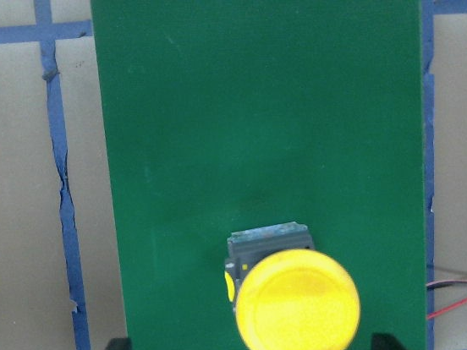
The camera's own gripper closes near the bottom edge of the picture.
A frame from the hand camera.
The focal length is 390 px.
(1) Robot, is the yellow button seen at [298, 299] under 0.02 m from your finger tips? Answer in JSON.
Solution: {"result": false}
